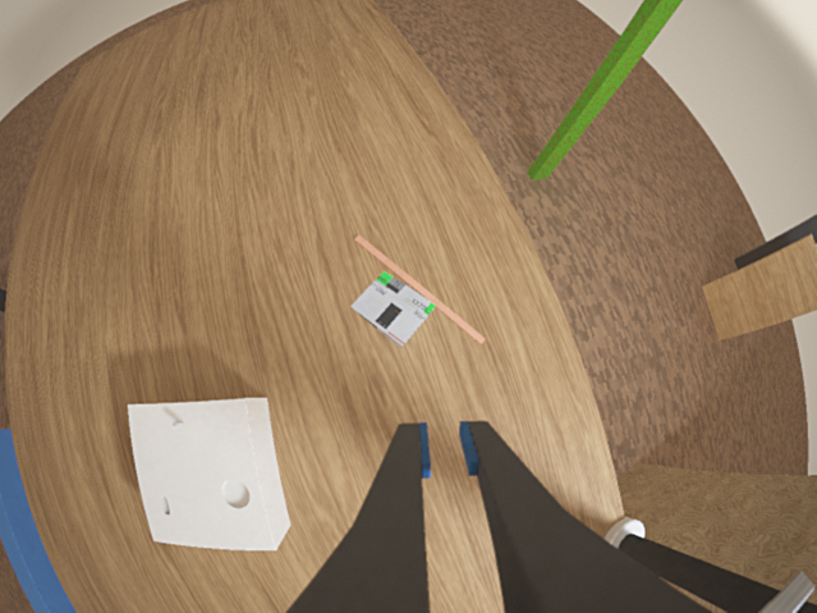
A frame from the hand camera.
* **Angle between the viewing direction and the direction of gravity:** 17 degrees
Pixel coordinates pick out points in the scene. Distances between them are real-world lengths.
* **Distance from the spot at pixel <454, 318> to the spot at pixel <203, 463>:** 35.4 cm
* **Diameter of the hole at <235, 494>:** 3.3 cm
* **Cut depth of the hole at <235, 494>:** 0.8 cm
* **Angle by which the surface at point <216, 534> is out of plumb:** 90 degrees
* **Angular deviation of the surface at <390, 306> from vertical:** 73 degrees
